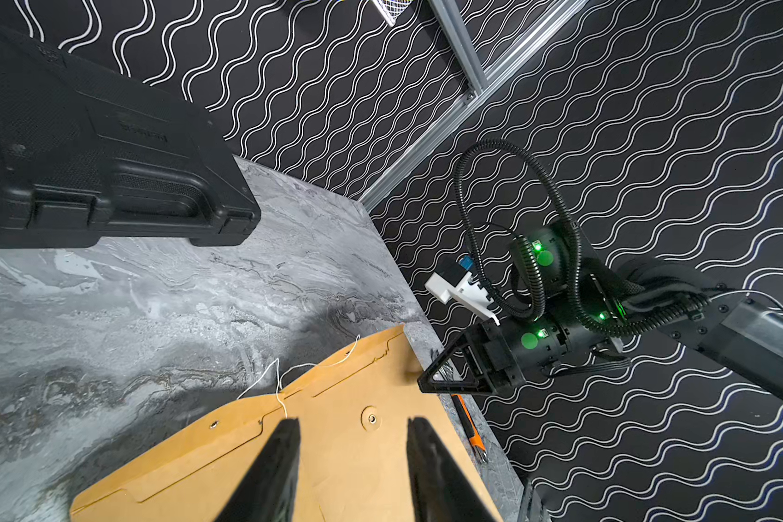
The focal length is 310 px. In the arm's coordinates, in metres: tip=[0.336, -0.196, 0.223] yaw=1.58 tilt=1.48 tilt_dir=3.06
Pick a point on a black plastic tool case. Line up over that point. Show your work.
Black plastic tool case: pixel (91, 156)
Spot straight below the gripper: below the image
Error right in the image ≈ -0.167 m
Error up in the image ≈ 0.200 m
Image right, in the arm's axes = (cos(yaw), sin(yaw)) = (cos(1.58), sin(1.58)) = (-0.009, 1.000)
Image up, in the arm's axes = (-sin(yaw), cos(yaw)) = (-1.000, -0.009)
Move = error right × image right + error up × image up = -0.167 × (-0.009, 1.000) + 0.200 × (-1.000, -0.009) = (-0.198, -0.169) m
Goal = tip + move = (0.336, -0.196) + (-0.198, -0.169) = (0.138, -0.365) m
Length of the move = √((-0.198)² + (-0.169)²) = 0.260 m
Already lined up (within 0.02 m)? 0.260 ≥ 0.02, so no
